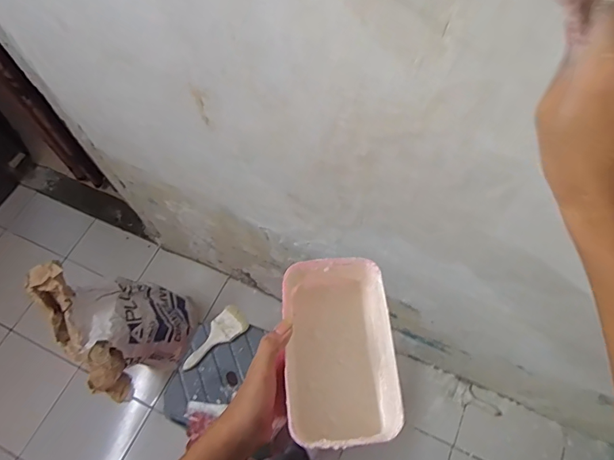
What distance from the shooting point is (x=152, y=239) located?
167.9 cm

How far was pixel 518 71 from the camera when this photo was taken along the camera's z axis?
424mm

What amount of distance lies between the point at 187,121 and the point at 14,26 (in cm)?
36.0

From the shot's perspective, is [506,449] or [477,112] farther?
[506,449]

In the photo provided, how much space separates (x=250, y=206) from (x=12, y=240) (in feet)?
4.045

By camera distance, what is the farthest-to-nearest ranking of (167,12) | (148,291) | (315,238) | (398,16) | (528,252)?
1. (148,291)
2. (315,238)
3. (528,252)
4. (167,12)
5. (398,16)

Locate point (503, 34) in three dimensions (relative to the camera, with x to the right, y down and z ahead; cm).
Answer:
(18.0, -17.8, 40.3)

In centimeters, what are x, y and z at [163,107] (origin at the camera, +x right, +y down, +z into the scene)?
(-25.3, -21.6, 78.0)

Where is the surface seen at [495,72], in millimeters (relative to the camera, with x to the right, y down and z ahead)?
(186, -156, 437)

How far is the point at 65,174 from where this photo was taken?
1853mm

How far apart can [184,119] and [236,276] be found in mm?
837

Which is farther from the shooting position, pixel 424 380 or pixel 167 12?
pixel 424 380

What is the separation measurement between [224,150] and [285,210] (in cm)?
17.8

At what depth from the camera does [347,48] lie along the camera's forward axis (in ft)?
1.630

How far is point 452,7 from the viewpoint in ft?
1.317

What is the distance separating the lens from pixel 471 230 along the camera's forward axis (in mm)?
683

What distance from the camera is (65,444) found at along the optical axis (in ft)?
4.737

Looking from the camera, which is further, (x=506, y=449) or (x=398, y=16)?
(x=506, y=449)

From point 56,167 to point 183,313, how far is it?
0.936 m

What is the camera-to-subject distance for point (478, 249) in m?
0.721

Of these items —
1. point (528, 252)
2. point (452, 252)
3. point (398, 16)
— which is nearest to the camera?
point (398, 16)

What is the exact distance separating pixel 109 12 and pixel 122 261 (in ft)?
3.899

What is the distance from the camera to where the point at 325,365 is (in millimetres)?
503
